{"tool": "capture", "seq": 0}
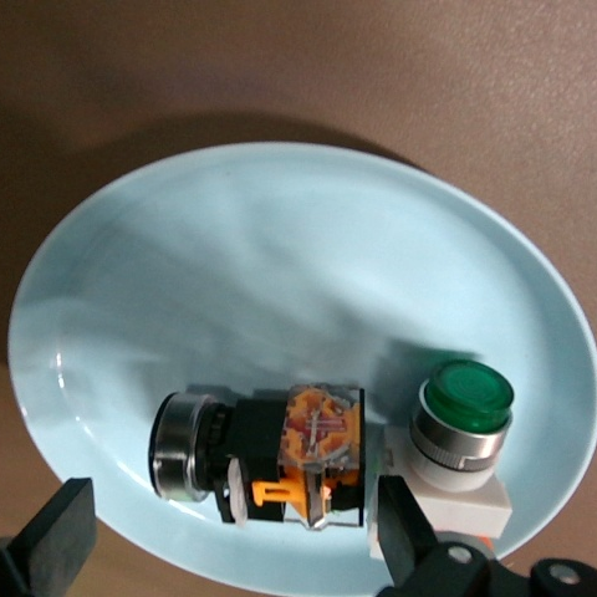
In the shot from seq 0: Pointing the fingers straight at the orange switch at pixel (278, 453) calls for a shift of 1.3 centimeters right and 2.2 centimeters up.
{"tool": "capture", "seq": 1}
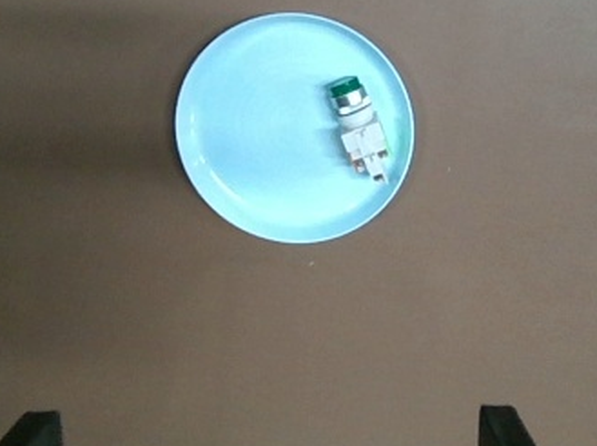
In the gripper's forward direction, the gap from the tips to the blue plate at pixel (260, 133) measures 39.7 centimeters.
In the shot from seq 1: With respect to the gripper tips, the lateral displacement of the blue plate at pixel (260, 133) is 3.7 centimeters left.
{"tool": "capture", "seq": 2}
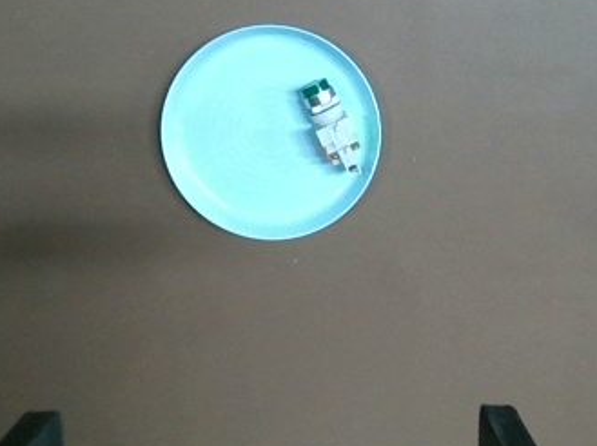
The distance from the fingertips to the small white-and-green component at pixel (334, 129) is 41.7 centimeters.
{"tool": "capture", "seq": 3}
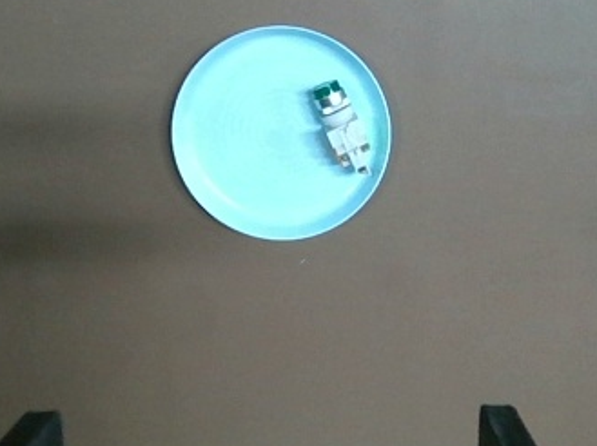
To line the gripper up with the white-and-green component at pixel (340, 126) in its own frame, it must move 5.2 centimeters up.
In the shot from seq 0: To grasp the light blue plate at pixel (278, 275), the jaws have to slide right.
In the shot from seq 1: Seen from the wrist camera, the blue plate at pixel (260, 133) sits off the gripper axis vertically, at 4.7 centimeters up.
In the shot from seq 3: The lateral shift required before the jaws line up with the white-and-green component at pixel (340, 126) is 2.6 centimeters right.
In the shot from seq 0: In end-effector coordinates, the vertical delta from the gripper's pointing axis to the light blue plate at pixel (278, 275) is 7.2 centimeters up.
